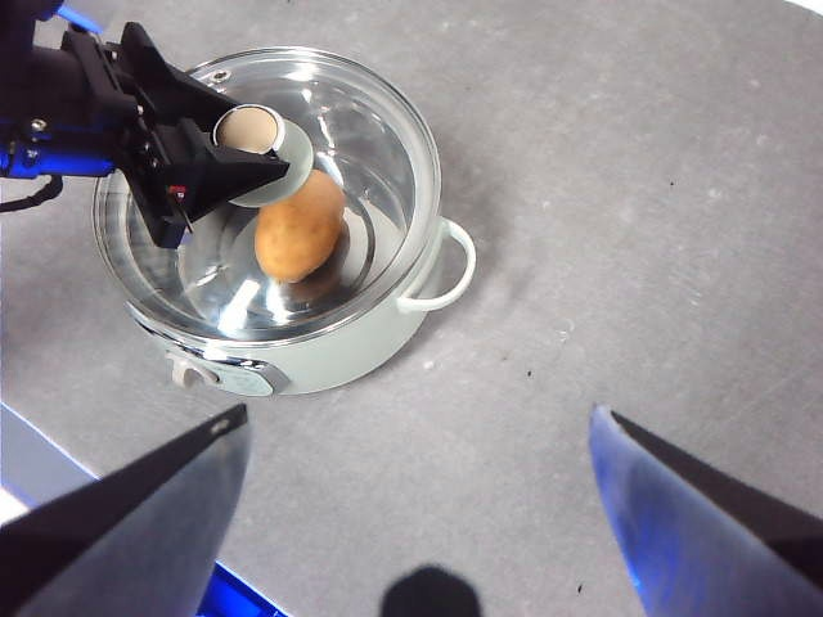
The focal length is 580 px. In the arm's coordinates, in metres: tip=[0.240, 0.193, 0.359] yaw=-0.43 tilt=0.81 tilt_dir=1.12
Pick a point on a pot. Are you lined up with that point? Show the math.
Pot: pixel (347, 354)
Spot straight below the gripper: (407, 531)
Gap right in the picture ~ -0.046 m
Gap up in the picture ~ 0.109 m
Picture right, in the arm's axes = (cos(yaw), sin(yaw)) = (cos(-0.43), sin(-0.43)) = (0.909, -0.417)
Picture up, in the arm's axes = (-sin(yaw), cos(yaw)) = (0.417, 0.909)
Move = gap right * picture right + gap up * picture up = -0.046 * (0.909, -0.417) + 0.109 * (0.417, 0.909) = (0.004, 0.118) m
Target = tip + move = (0.240, 0.193) + (0.004, 0.118) = (0.244, 0.311) m
Distance to move = sqrt(0.004**2 + 0.118**2) = 0.118 m
Lined up (within 0.02 m)? 0.118 >= 0.02, so no
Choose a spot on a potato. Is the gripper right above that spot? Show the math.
Potato: pixel (300, 228)
Spot straight below the gripper: (407, 531)
Gap right in the picture ~ -0.085 m
Gap up in the picture ~ 0.199 m
Picture right, in the arm's axes = (cos(yaw), sin(yaw)) = (cos(-0.43), sin(-0.43)) = (0.909, -0.417)
Picture up, in the arm's axes = (-sin(yaw), cos(yaw)) = (0.417, 0.909)
Move = gap right * picture right + gap up * picture up = -0.085 * (0.909, -0.417) + 0.199 * (0.417, 0.909) = (0.006, 0.216) m
Target = tip + move = (0.240, 0.193) + (0.006, 0.216) = (0.246, 0.409) m
Distance to move = sqrt(0.006**2 + 0.216**2) = 0.216 m
Lined up (within 0.02 m)? 0.216 >= 0.02, so no
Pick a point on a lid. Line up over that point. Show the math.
Lid: pixel (373, 142)
Spot straight below the gripper: (407, 531)
Gap right in the picture ~ -0.033 m
Gap up in the picture ~ 0.272 m
Picture right, in the arm's axes = (cos(yaw), sin(yaw)) = (cos(-0.43), sin(-0.43)) = (0.909, -0.417)
Picture up, in the arm's axes = (-sin(yaw), cos(yaw)) = (0.417, 0.909)
Move = gap right * picture right + gap up * picture up = -0.033 * (0.909, -0.417) + 0.272 * (0.417, 0.909) = (0.083, 0.261) m
Target = tip + move = (0.240, 0.193) + (0.083, 0.261) = (0.323, 0.454) m
Distance to move = sqrt(0.083**2 + 0.261**2) = 0.274 m
Lined up already (within 0.02 m)? 0.274 >= 0.02, so no
